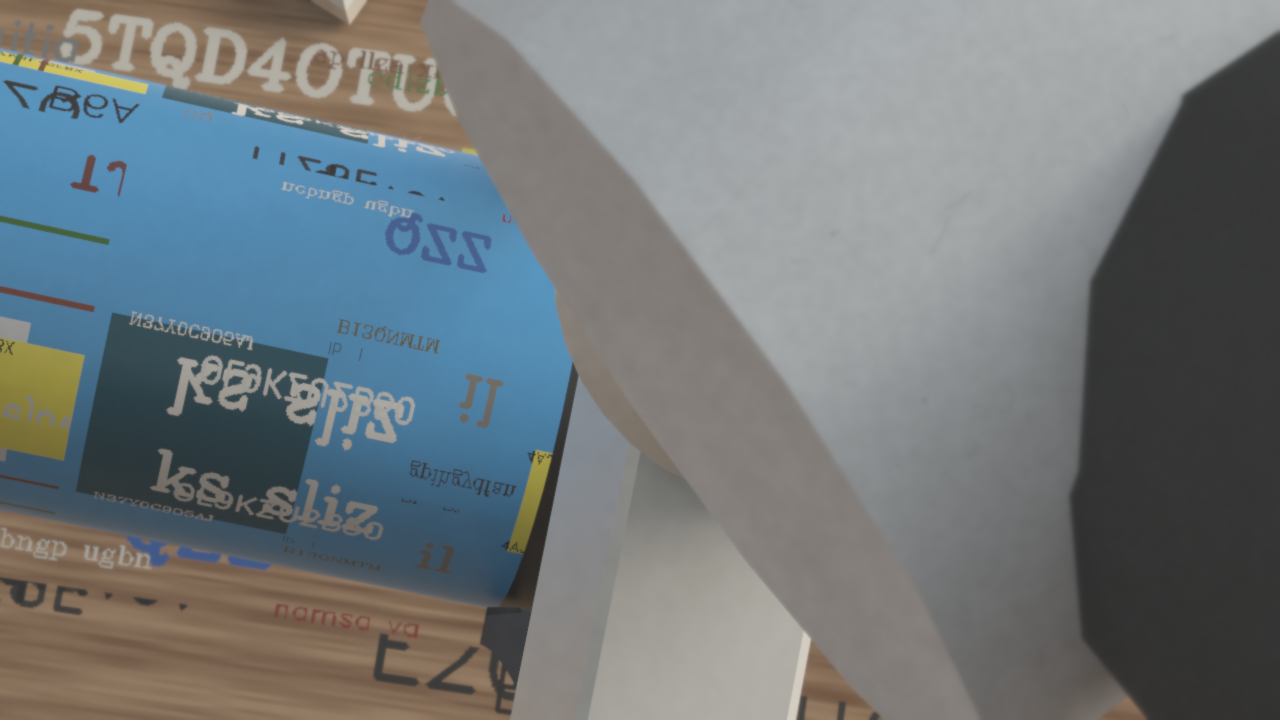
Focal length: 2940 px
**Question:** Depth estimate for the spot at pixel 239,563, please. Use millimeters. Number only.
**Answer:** 722

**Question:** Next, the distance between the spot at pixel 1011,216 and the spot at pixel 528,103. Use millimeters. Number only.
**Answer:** 36

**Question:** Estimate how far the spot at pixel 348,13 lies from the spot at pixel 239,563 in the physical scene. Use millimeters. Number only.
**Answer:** 142

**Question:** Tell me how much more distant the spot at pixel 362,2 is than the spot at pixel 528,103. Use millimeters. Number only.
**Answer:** 555

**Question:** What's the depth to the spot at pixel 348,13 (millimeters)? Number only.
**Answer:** 745

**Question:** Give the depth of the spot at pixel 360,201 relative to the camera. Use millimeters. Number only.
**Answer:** 477

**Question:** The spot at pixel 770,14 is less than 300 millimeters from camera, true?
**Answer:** yes

